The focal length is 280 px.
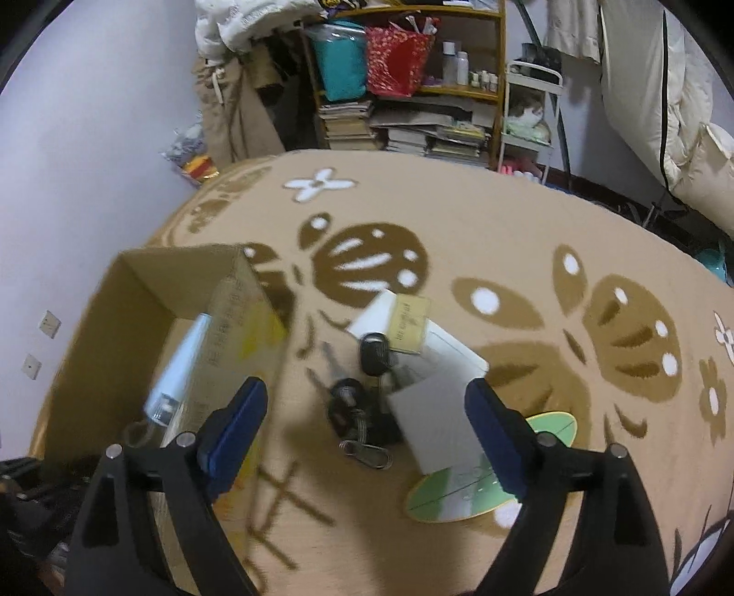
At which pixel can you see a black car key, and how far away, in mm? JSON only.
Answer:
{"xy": [375, 353], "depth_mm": 197}

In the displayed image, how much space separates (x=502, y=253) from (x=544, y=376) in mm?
135

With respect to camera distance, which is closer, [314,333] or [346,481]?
[346,481]

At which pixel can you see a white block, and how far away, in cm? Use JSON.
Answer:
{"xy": [436, 422], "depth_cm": 16.2}

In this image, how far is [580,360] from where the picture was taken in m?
0.19

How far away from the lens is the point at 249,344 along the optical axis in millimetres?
171

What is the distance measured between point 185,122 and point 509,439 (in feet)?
4.66

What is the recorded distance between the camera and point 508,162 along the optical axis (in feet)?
2.97

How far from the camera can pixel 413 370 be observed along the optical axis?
0.656 ft

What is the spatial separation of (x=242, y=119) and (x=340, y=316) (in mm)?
1050

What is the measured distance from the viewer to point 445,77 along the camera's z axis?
73.2 cm

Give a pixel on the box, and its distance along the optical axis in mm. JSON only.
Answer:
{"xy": [138, 284], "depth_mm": 197}

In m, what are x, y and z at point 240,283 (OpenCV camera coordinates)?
(-0.074, -0.013, 0.155)

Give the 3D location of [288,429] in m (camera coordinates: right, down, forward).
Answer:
(-0.059, 0.096, 0.198)

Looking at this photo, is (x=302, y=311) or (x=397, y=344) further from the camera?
(x=302, y=311)

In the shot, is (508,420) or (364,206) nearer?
(508,420)

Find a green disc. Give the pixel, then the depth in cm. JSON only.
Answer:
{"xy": [459, 500], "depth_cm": 15.4}

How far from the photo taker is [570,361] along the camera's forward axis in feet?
0.64

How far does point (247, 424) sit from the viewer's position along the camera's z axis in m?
0.09

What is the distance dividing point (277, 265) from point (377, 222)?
0.391 feet

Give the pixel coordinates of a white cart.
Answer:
[534, 82]

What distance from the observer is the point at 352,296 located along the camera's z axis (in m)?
0.26

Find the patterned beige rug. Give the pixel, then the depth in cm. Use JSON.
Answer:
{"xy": [505, 229], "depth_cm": 28.9}
